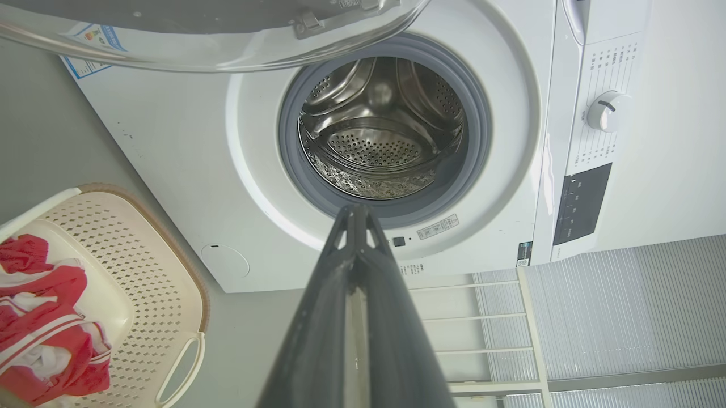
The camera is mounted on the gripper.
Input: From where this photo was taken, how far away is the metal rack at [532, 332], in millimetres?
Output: 1842 millimetres
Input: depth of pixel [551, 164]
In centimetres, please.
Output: 44.2 centimetres
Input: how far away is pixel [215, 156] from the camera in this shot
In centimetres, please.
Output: 47.9 centimetres
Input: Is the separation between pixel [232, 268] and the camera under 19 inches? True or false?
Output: false
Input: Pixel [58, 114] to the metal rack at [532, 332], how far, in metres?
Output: 2.423 metres
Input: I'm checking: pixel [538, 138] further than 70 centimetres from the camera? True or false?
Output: false
